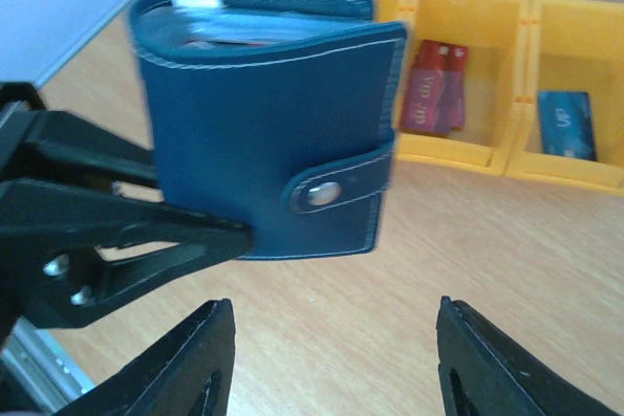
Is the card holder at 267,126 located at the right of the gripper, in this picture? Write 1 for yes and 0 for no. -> 0
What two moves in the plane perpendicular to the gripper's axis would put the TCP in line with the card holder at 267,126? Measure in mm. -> Move 19 mm to the left and 34 mm up.
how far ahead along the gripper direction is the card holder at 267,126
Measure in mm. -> The card holder at 267,126 is 40 mm ahead.
